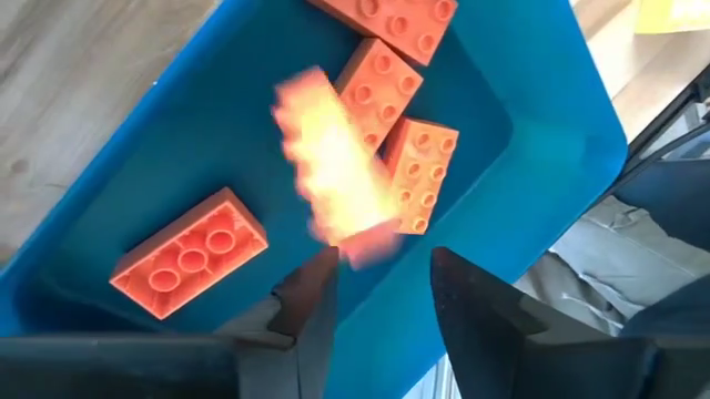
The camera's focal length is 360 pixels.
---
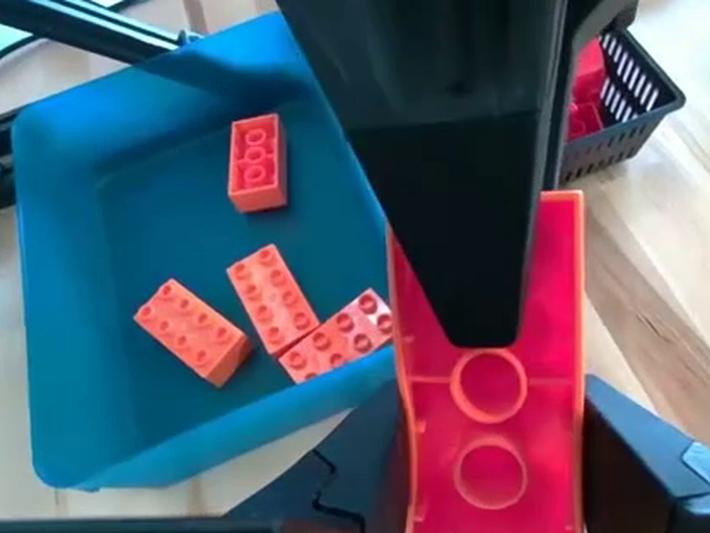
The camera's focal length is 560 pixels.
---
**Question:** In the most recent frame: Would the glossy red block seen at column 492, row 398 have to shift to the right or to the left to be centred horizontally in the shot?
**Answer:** left

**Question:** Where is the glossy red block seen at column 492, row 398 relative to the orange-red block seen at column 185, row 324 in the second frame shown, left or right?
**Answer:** right

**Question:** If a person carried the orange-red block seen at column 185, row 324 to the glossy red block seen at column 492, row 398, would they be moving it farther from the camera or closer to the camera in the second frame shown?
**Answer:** closer

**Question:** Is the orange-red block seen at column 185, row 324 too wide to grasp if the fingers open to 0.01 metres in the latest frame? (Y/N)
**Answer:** Y

